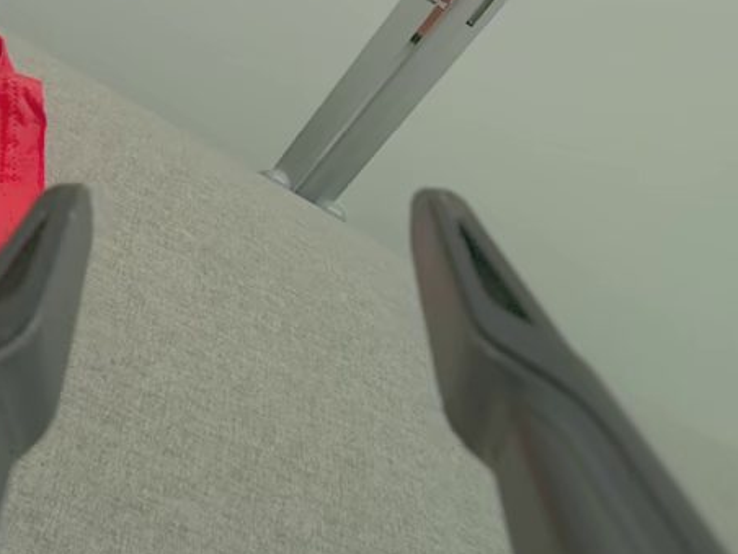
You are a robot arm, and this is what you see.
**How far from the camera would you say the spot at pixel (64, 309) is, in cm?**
The depth is 8.9 cm.

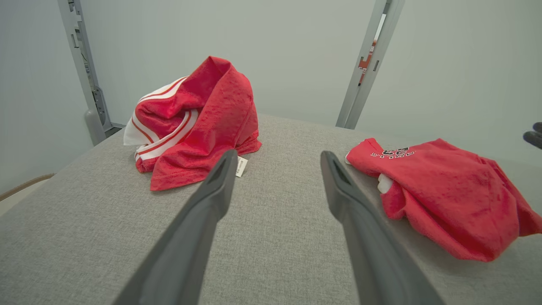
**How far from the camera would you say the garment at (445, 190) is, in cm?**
The depth is 20.7 cm.

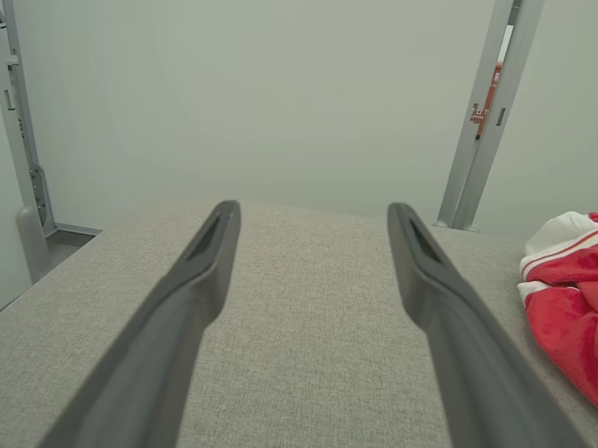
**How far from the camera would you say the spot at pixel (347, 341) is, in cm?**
The depth is 30.2 cm.

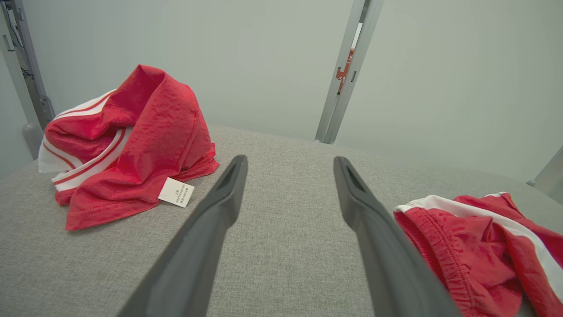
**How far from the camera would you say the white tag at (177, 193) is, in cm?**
The depth is 24.2 cm.

